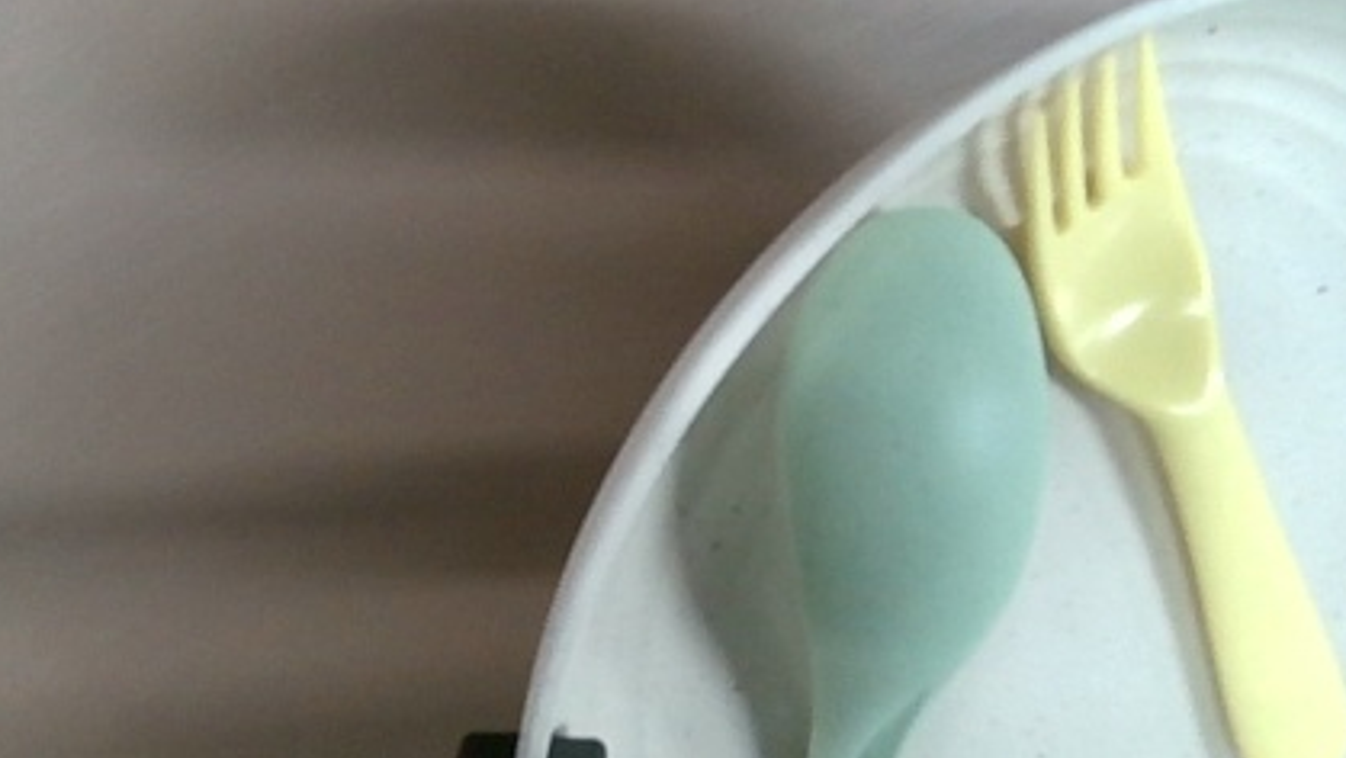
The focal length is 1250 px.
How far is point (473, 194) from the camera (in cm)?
24.5
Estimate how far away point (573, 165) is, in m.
0.249
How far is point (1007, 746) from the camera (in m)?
0.196
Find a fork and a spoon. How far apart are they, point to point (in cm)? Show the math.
Fork: at (1116, 245), depth ≈ 16.8 cm
Spoon: at (913, 370), depth ≈ 15.1 cm
Gap in the image plane ≈ 3.6 cm
Depth gap = 16.8 - 15.1 = 1.7 cm
Total distance = √(gap in the image plane² + depth gap²) = √(3.6² + 1.7²) = 4.0 cm
